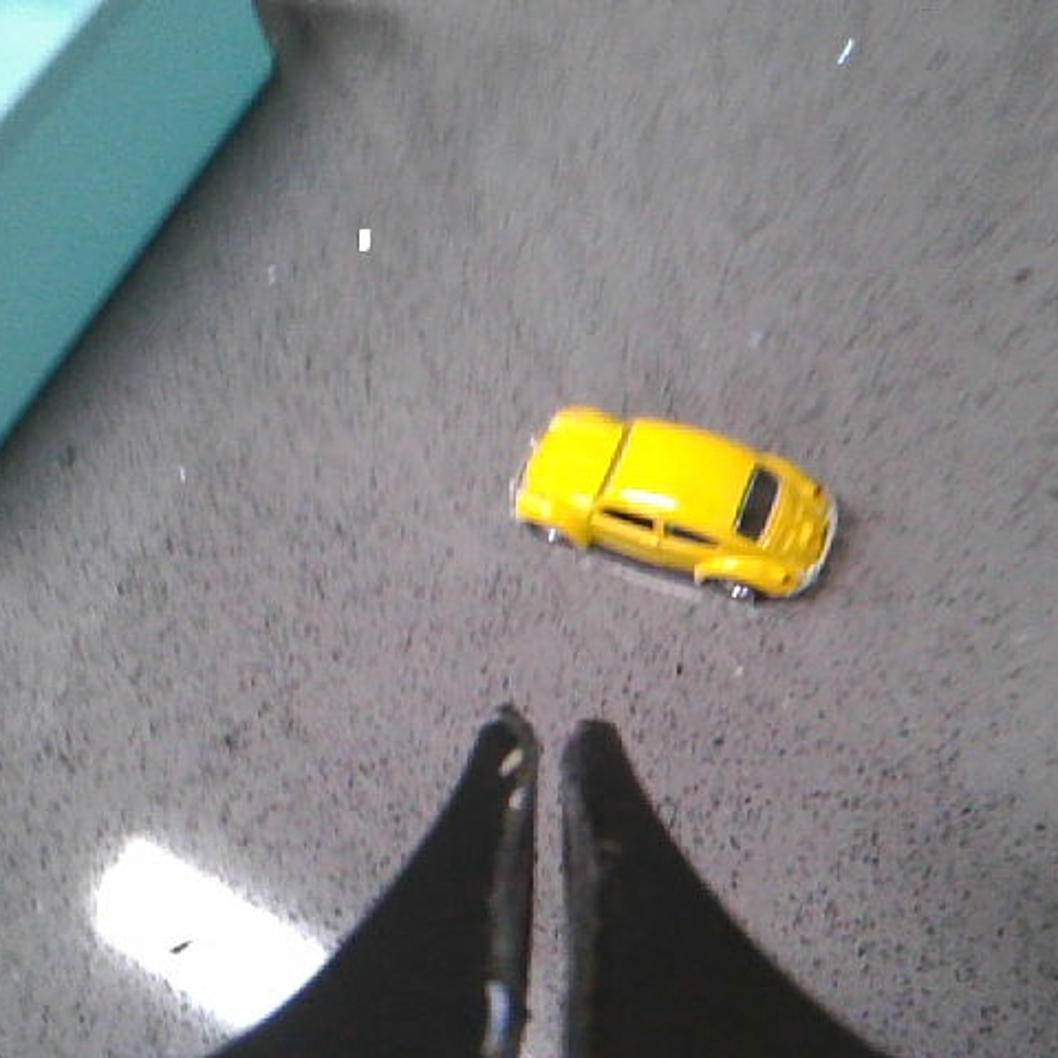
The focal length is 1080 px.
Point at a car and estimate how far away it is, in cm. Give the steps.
Position in the image: (662, 494)
Endpoints: (527, 454), (830, 548)
Apparent span = sqrt((830 - 527)^2 + (548 - 454)^2) = 317 px
True span: about 10.9 cm
Depth = focal length * true span / apparent span = 1080 * 10.9 / 317 = 37.1 cm
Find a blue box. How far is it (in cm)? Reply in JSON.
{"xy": [16, 142], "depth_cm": 41.3}
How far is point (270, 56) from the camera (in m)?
0.534
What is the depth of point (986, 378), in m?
0.386
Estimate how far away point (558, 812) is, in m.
0.092
